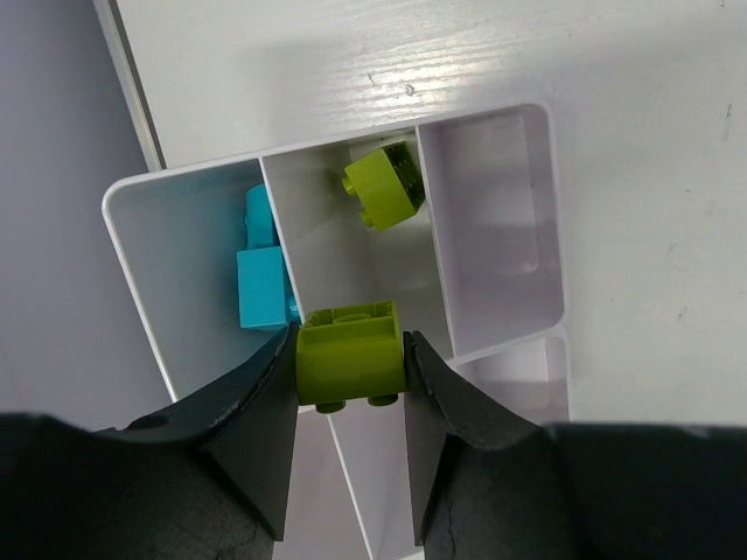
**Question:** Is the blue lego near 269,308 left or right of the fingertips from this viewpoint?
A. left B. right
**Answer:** A. left

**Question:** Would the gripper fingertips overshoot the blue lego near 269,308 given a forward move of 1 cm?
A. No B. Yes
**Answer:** A. No

